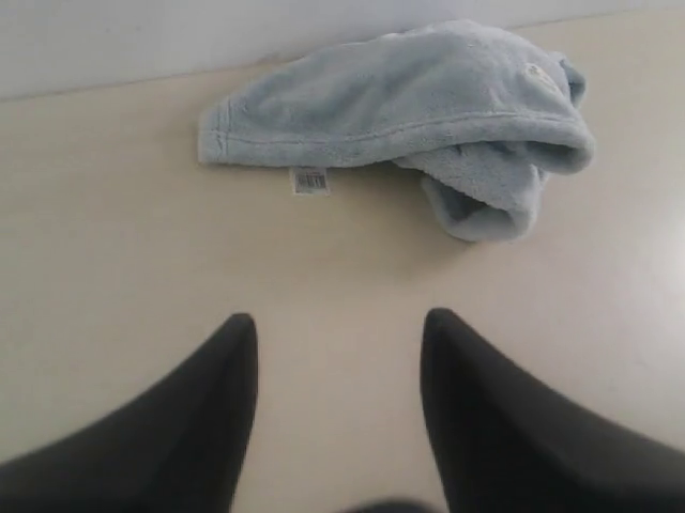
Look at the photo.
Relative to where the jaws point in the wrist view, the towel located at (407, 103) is 3 cm up.
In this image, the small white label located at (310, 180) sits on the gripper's left.
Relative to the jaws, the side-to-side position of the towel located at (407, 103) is 5 cm right.
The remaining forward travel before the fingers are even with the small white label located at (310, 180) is 28 cm.
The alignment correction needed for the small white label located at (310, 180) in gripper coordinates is 2 cm left and 3 cm down.
